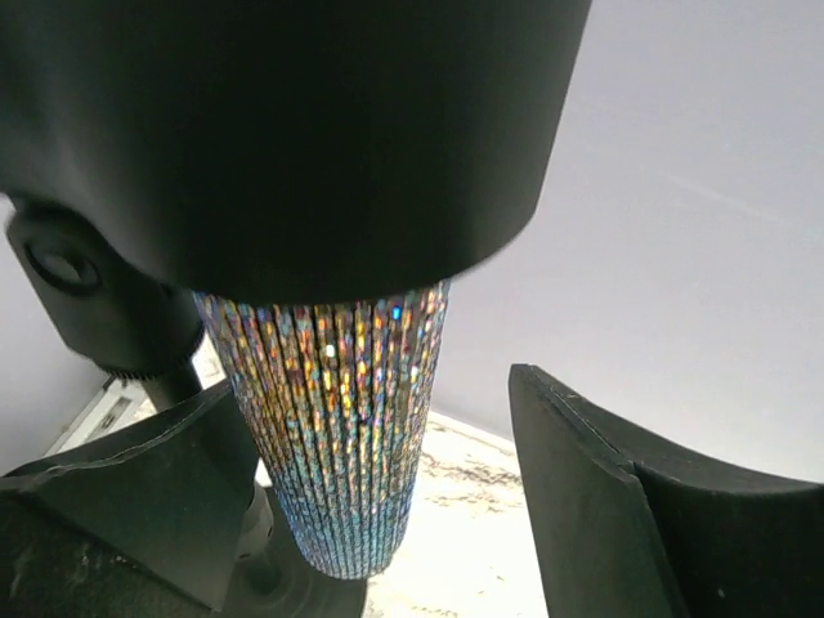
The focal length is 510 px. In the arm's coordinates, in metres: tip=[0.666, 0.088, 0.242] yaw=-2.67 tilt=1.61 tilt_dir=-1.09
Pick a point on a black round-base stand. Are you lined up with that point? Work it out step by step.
Black round-base stand: pixel (304, 592)
Where the gripper would land if lowered straight down: (318, 567)
Gap right in the picture ≈ -0.006 m
Gap up in the picture ≈ -0.014 m
Picture right, in the arm's axes = (cos(yaw), sin(yaw)) = (cos(-2.67), sin(-2.67)) = (-0.891, -0.454)
Picture up, in the arm's axes = (-sin(yaw), cos(yaw)) = (0.454, -0.891)
Move = gap right × picture right + gap up × picture up = -0.006 × (-0.891, -0.454) + (-0.014) × (0.454, -0.891) = (-0.001, 0.015) m
Goal = tip + move = (0.666, 0.088) + (-0.001, 0.015) = (0.665, 0.103) m
Length of the move = √((-0.001)² + 0.015²) = 0.015 m
Lined up (within 0.02 m)? 0.015 < 0.02, so yes
